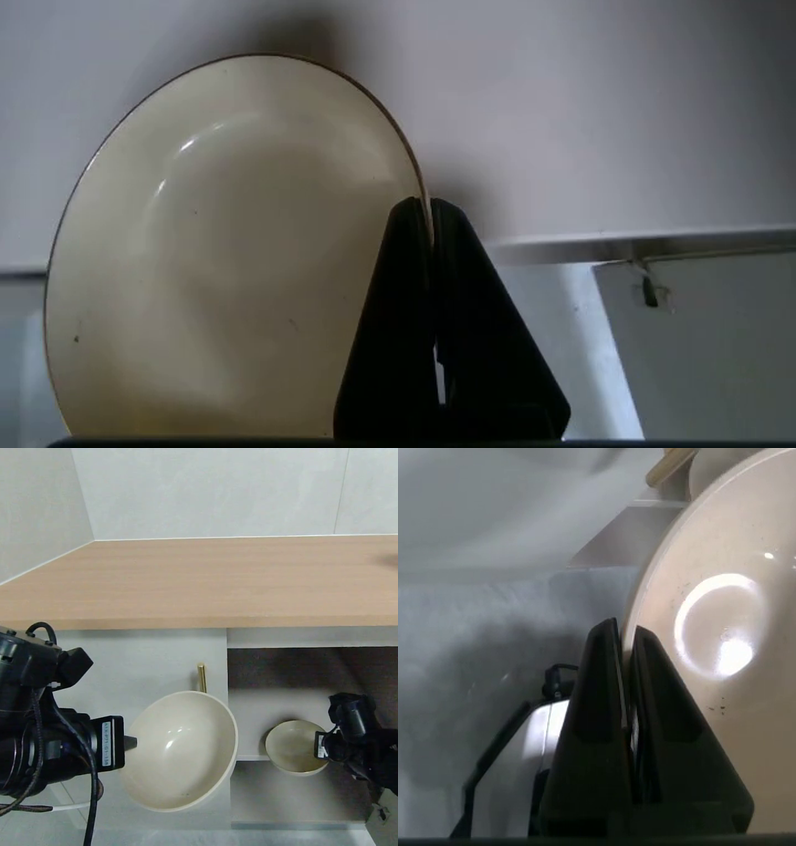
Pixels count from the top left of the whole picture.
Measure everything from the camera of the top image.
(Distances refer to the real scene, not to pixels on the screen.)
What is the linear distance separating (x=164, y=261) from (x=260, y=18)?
0.119 m

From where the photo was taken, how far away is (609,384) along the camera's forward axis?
53.4 centimetres

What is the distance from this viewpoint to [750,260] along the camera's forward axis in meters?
0.234

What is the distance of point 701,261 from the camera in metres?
0.275

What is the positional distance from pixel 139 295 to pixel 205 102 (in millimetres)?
85

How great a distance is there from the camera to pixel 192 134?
0.178 meters

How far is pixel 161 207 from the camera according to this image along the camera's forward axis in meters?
0.179

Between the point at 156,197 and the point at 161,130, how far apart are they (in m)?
0.029

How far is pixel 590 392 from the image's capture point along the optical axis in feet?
1.760

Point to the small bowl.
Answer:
(231,249)

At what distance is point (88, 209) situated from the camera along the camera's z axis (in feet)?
0.552

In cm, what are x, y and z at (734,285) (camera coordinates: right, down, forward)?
(20.8, 3.8, 24.9)

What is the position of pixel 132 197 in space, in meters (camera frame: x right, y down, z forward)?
(-0.114, -0.011, 0.176)

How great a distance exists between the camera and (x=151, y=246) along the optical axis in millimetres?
176
